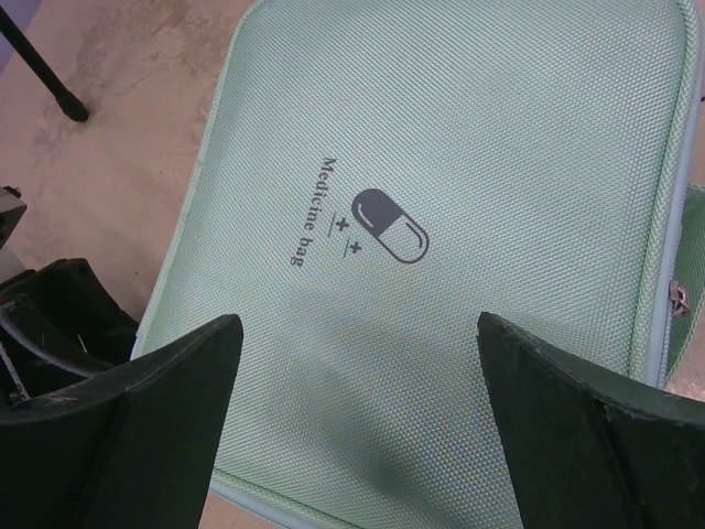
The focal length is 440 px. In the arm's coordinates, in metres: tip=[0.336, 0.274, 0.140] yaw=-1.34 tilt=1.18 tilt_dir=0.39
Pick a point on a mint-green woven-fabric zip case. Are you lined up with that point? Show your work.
Mint-green woven-fabric zip case: at (416, 165)
Where the gripper would land if lowered vertically: (380, 332)
Error right in the image ~ 0.018 m
Error up in the image ~ 0.069 m
Image right, in the arm's axes = (cos(yaw), sin(yaw)) = (cos(-1.34), sin(-1.34)) = (0.229, -0.973)
Image up, in the arm's axes = (-sin(yaw), cos(yaw)) = (0.973, 0.229)
Move = error right * image right + error up * image up = 0.018 * (0.229, -0.973) + 0.069 * (0.973, 0.229) = (0.071, -0.002) m
Goal = tip + move = (0.336, 0.274) + (0.071, -0.002) = (0.407, 0.272) m
Length of the move = sqrt(0.071**2 + (-0.002)**2) = 0.071 m
Lined up (within 0.02 m)? 0.071 >= 0.02, so no
